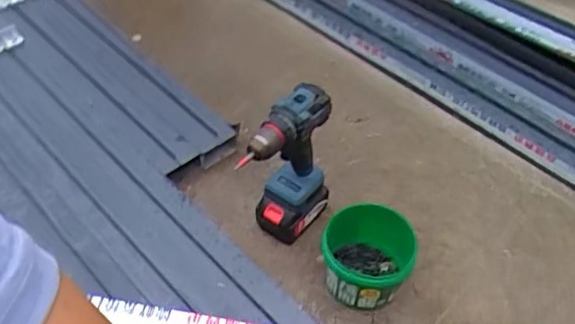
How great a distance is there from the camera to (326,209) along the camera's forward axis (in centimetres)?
99.8

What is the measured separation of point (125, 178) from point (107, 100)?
0.180 metres

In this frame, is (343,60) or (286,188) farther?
(343,60)

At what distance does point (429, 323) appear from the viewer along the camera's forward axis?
33.25 inches

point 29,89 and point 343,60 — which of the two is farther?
point 343,60

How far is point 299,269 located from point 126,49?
587mm

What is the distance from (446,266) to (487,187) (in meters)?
0.188

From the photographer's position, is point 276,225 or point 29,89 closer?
point 276,225

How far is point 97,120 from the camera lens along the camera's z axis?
1.043 m

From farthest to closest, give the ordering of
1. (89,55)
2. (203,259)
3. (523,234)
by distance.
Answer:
1. (89,55)
2. (523,234)
3. (203,259)

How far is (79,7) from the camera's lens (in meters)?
1.165

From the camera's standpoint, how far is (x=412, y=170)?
1.030m

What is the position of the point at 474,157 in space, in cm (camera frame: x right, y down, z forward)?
(34.6, -0.8, 108.6)

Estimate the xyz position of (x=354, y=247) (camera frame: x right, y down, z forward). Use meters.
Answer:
(0.107, 0.136, 0.932)

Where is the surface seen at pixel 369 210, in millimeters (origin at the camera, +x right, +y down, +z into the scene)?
(122, 73, 872)

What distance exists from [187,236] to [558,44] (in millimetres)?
577

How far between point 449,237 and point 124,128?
0.592 meters

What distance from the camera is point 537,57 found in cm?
77.8

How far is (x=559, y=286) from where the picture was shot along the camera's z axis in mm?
908

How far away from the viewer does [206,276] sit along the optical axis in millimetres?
855

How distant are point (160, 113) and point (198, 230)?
254 mm

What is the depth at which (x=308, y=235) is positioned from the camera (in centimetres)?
96.6

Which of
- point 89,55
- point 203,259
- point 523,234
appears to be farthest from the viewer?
point 89,55
